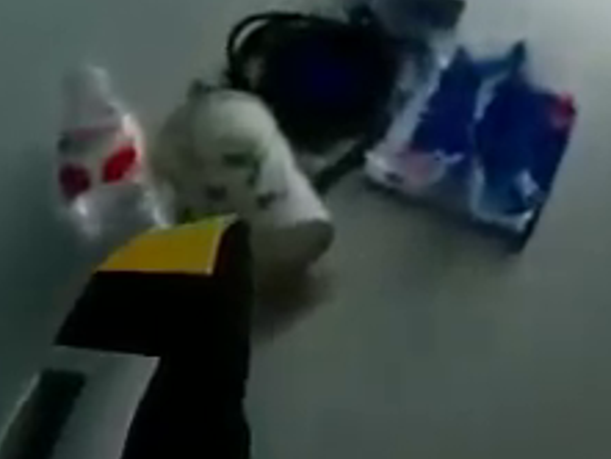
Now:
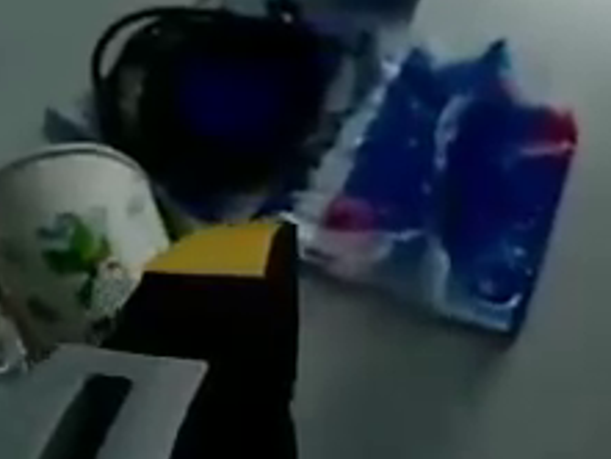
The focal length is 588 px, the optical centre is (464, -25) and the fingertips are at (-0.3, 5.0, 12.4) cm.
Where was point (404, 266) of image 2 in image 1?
[452, 183]
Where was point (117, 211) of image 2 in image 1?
[269, 133]
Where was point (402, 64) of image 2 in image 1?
[451, 58]
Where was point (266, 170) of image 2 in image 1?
[356, 123]
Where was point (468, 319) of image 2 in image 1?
[495, 222]
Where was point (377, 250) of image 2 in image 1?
[434, 174]
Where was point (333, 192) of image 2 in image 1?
[403, 139]
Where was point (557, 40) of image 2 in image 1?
[568, 45]
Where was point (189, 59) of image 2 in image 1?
[295, 50]
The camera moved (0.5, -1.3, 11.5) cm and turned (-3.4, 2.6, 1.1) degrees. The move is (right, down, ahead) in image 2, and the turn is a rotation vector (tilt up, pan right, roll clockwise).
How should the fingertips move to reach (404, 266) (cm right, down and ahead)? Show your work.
Same point in image 1: (452, 183)
Lens distortion: too large to triangulate
Depth ≈ 19.7 cm
Right of the camera ≈ -2.2 cm
Down from the camera ≈ 10.7 cm
Offset = (right, down, depth) - fingertips = (-2.2, 10.7, 19.7) - (-0.3, 5.0, 12.4) = (-1.9, 5.7, 7.3) cm
If I closed now, would that point be between the fingertips? no
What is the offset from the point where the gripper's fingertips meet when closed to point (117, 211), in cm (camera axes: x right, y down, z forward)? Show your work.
Same point in image 1: (269, 133)
Lens distortion: too large to triangulate
Depth ≈ 15.6 cm
Right of the camera ≈ -11.4 cm
Down from the camera ≈ 7.7 cm
Offset = (right, down, depth) - fingertips = (-11.4, 7.7, 15.6) - (-0.3, 5.0, 12.4) = (-11.1, 2.7, 3.2) cm
If I closed now, would that point be between the fingertips? no
